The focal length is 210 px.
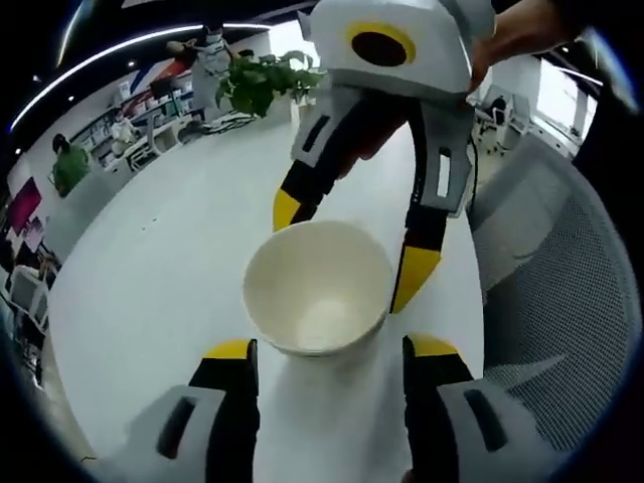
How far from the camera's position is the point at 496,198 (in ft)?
0.88

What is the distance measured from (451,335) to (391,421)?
0.10 meters

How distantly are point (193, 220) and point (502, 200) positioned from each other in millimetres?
533

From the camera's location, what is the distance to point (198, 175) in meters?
0.46

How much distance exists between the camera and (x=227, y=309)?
213 millimetres

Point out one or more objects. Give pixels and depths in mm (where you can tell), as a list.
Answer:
- white round table [151, 262]: 273 mm
- grey mesh office chair [548, 282]
- potted plant [258, 86]: 536 mm

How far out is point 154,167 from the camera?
0.65m

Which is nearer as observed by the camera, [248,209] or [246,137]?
[248,209]

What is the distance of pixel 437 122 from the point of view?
102mm

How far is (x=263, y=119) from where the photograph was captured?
30.56 inches

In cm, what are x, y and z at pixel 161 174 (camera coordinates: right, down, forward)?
(-58.5, -24.1, 55.0)

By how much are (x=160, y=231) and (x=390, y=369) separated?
0.44 metres

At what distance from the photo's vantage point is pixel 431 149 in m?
0.11

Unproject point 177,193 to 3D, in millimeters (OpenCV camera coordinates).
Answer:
(-369, -122, 418)

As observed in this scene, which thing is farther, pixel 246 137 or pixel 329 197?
pixel 246 137

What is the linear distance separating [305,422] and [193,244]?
29.1cm

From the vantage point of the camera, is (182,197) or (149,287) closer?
(149,287)

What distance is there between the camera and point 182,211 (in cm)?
35.8
